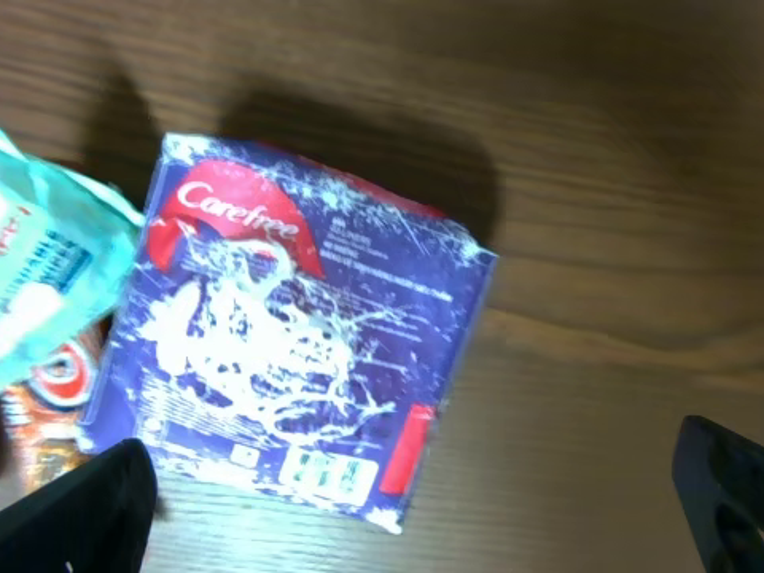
[request] Distance the end effector must still advance to draw even with the pale green packet at pixel (19,280)?
(A) 88 mm
(B) 43 mm
[reply] A
[request] Based on this wrist cam shot, is the pale green packet at pixel (19,280) left of where the TCP is now?
(A) No
(B) Yes
[reply] B
